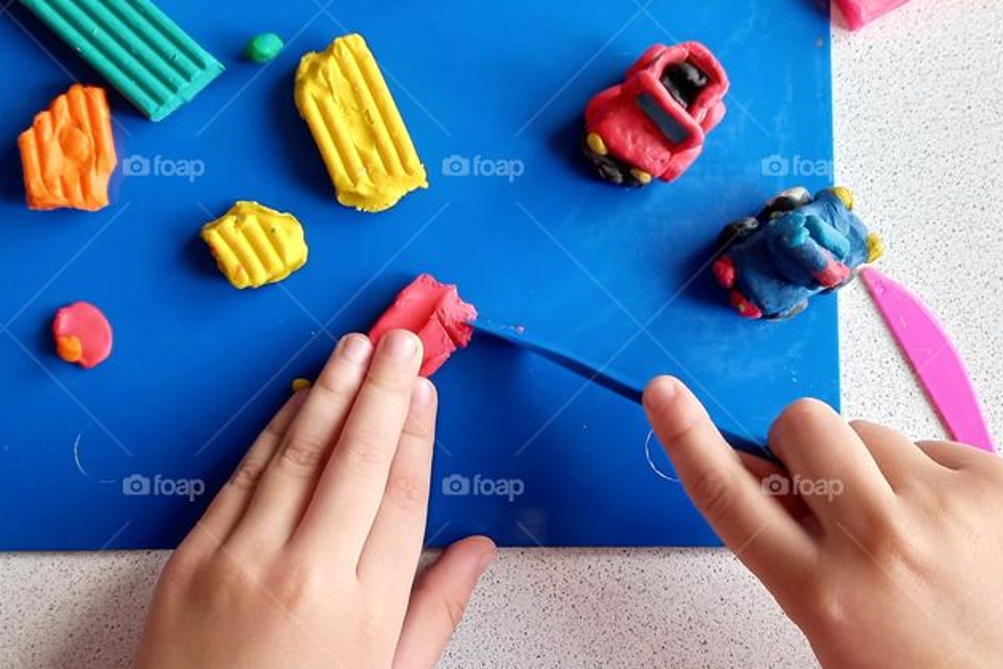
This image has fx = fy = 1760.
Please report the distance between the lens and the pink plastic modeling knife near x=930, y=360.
49.7 cm
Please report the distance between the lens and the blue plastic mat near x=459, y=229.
49.6 cm
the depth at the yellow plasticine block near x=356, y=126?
49.0 cm
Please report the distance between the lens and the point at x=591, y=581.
49.0 cm
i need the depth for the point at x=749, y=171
49.9 cm
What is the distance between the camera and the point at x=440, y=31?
50.0 cm
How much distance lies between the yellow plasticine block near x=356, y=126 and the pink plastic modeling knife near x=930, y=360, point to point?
17.4 cm
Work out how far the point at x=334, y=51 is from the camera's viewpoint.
49.0 cm
